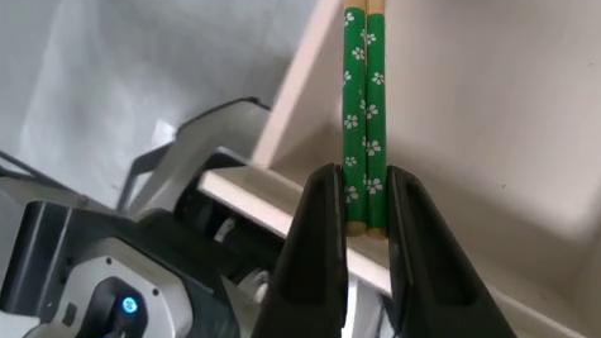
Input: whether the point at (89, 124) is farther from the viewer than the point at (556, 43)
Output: yes
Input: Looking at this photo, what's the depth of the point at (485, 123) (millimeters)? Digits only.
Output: 463
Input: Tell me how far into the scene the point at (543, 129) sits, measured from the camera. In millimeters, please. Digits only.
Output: 441
